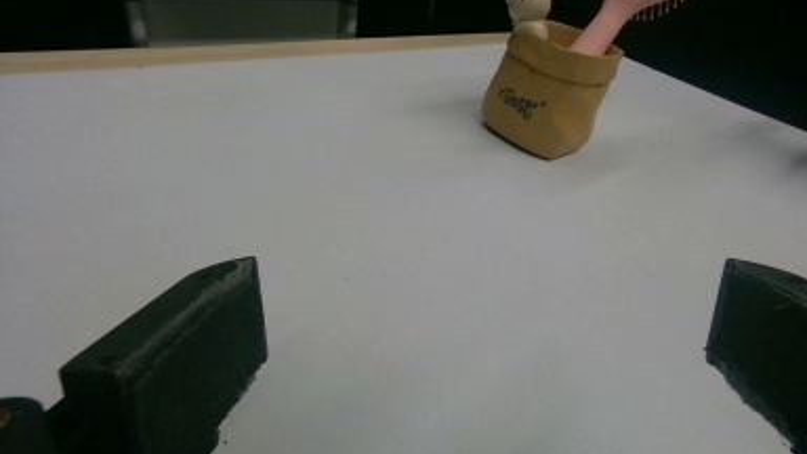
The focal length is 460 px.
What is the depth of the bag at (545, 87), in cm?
32.1
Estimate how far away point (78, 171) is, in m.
0.221
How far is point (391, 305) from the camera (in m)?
0.195
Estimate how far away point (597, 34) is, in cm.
32.2
